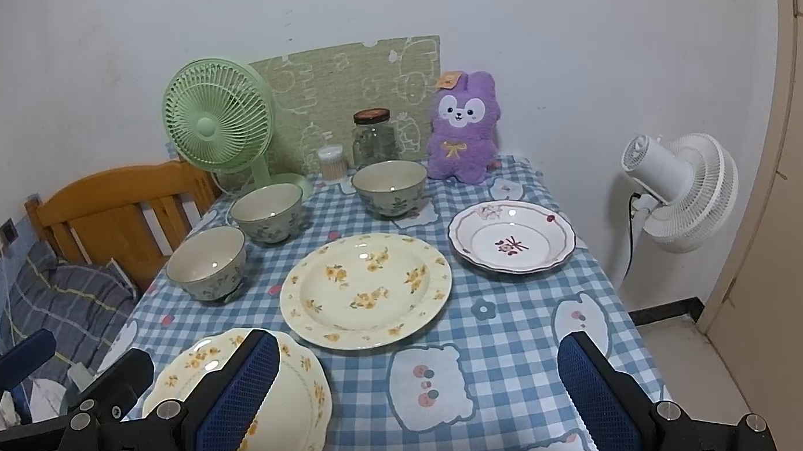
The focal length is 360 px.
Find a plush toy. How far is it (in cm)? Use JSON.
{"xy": [464, 113], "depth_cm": 64.1}
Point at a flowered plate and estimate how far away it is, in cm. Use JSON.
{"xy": [502, 235], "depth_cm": 51.7}
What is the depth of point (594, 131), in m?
0.76
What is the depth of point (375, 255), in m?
0.48
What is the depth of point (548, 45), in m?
0.65
